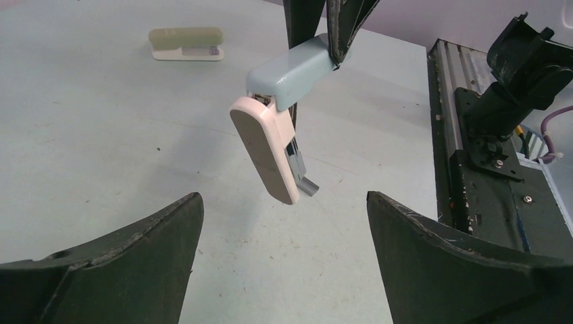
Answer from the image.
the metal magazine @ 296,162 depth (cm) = 20.7
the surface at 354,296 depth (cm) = 25.0
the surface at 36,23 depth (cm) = 45.1
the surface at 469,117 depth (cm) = 43.0
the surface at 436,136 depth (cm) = 43.0
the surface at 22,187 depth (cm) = 26.8
